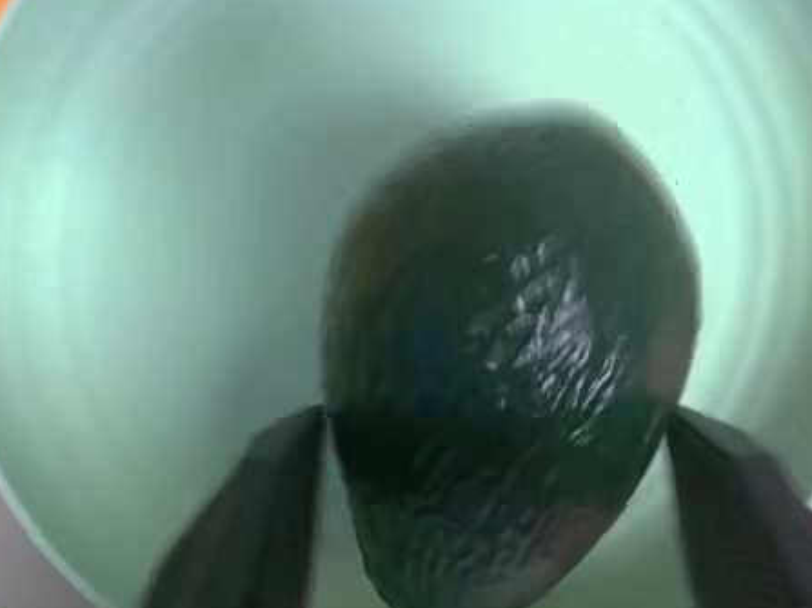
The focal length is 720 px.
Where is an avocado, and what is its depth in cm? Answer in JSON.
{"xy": [498, 425], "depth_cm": 10.7}
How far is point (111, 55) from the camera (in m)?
0.170
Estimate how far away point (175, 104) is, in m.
0.172
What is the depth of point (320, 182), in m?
0.167
